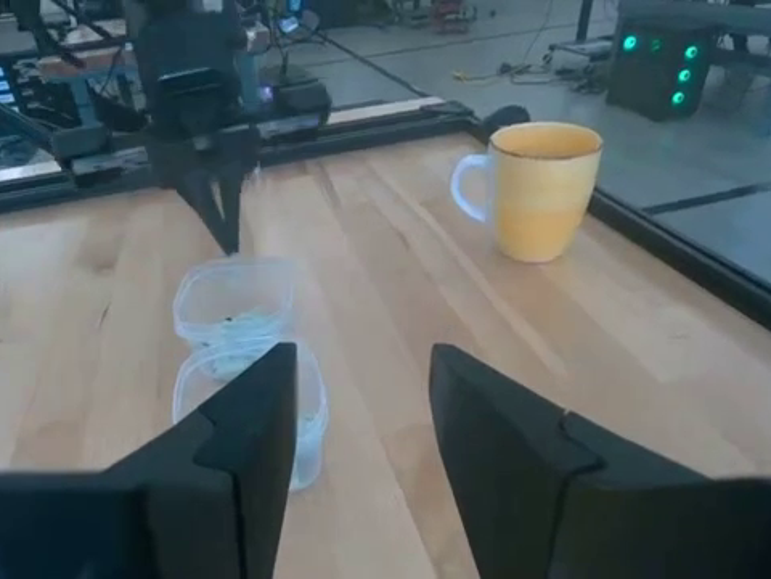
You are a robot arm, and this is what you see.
- 20cm wide hole, the orange cup at (540, 161) pass or not
Write 1 for yes and 0 for no.
- 1
- What's the camera's distance to the orange cup at (540, 161) in cm? Roughly is fine.
- About 41cm.
